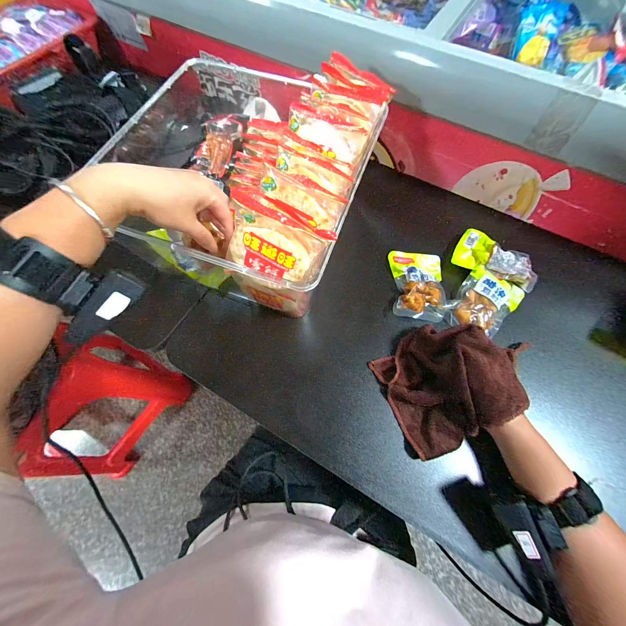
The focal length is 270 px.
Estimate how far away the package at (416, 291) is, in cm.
40.7
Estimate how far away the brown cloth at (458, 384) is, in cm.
32.4
